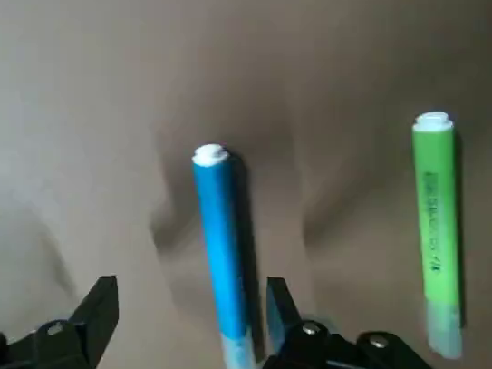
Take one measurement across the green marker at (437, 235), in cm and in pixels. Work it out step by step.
True size: about 1.9 cm
Edges: (420, 236), (461, 234)
Size in pixels = sqrt((461 - 420)^2 + (236 - 234)^2) = 41 px
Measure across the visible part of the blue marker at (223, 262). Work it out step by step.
True size: about 1.4 cm
Edges: (209, 264), (239, 261)
Size in pixels = sqrt((239 - 209)^2 + (264 - 261)^2) = 30 px
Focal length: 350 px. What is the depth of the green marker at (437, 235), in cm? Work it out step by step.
Depth = focal length * true size / size in pixels = 350 * 1.9 / 41 = 16.2 cm
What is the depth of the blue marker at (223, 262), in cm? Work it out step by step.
Depth = focal length * true size / size in pixels = 350 * 1.4 / 30 = 16.3 cm
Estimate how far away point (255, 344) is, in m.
0.19
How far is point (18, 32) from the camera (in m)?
0.14
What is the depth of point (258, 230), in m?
0.17
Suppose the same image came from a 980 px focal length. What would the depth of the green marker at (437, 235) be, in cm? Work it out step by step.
Depth = focal length * true size / size in pixels = 980 * 1.9 / 41 = 45.4 cm
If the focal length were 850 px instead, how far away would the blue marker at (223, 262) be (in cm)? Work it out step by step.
Depth = focal length * true size / size in pixels = 850 * 1.4 / 30 = 39.7 cm
